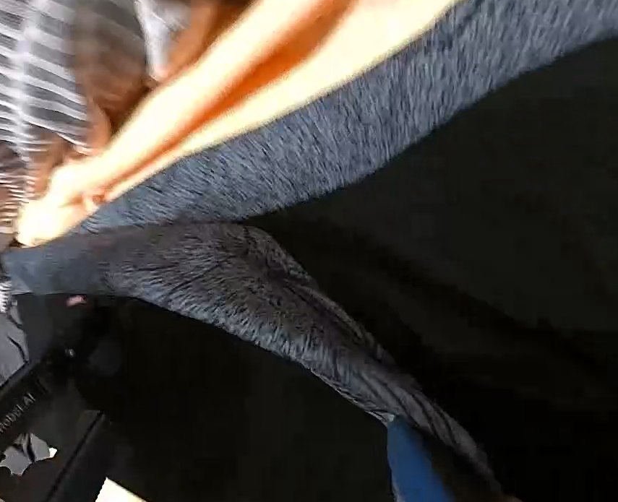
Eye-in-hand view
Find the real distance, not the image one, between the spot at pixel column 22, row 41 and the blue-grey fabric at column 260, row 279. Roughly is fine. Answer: 0.13 meters
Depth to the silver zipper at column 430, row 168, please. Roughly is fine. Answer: not in frame
